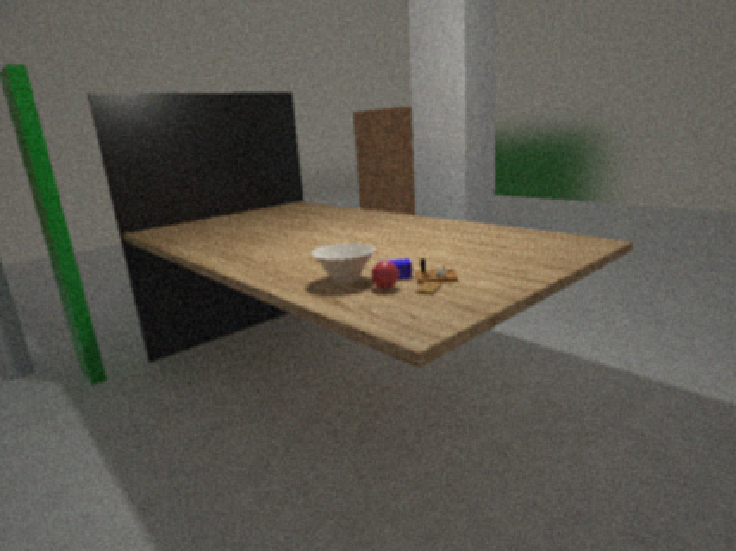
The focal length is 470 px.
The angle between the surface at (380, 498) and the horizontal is 0°.
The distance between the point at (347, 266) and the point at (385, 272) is 97 mm.
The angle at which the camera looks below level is 18°.
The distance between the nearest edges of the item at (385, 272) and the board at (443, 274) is 48 mm.
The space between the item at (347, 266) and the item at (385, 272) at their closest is 30 mm.
